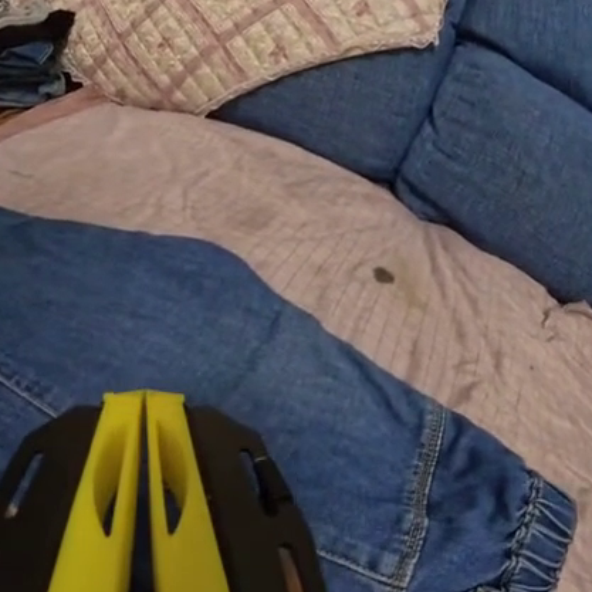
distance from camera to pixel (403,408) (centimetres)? Roughly 45.8 cm
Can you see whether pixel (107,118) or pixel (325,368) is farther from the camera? Pixel (107,118)
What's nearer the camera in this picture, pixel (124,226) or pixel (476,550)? Pixel (476,550)
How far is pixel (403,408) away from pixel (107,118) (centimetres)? Roughly 110.7 cm
